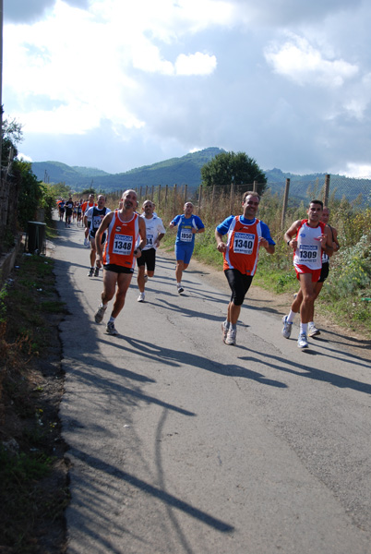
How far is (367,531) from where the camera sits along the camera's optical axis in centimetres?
302

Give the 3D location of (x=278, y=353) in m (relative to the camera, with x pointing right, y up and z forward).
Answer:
(1.27, -1.04, 6.93)

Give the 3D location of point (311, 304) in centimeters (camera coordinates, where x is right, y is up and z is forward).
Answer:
(184, -40, 743)

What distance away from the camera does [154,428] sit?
4.17m

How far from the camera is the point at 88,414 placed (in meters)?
4.36

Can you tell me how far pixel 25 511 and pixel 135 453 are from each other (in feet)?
3.29

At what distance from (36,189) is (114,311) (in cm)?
1428

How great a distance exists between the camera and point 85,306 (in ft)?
29.4

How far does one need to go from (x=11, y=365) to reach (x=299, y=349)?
3996 mm

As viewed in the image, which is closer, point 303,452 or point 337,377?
point 303,452

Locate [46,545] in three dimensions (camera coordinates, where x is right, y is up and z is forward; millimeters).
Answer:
(-731, -1410, 2668)

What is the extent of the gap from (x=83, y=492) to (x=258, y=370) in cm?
325

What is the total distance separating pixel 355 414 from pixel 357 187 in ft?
32.7

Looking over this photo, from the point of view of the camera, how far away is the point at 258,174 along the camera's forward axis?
214 ft

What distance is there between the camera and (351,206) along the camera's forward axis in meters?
12.6

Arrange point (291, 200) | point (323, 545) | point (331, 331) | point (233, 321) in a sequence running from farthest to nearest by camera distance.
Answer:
1. point (291, 200)
2. point (331, 331)
3. point (233, 321)
4. point (323, 545)

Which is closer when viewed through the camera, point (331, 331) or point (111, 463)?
point (111, 463)

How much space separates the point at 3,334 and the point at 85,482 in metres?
2.23

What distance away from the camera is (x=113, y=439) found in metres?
3.91

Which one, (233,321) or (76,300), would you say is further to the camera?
(76,300)

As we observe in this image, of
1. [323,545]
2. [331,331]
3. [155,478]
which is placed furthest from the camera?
[331,331]

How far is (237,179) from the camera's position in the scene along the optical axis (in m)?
65.9

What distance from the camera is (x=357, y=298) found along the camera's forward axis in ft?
31.8
